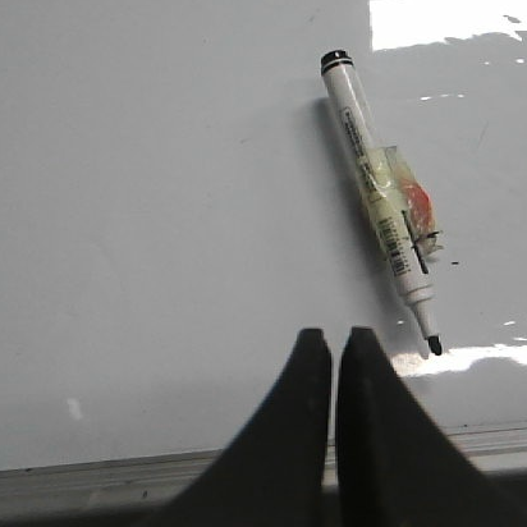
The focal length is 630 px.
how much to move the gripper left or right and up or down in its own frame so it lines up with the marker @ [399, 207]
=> Shift 1.1 inches right and 0.9 inches down.
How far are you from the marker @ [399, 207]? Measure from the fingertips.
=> My estimate: 5.8 inches.
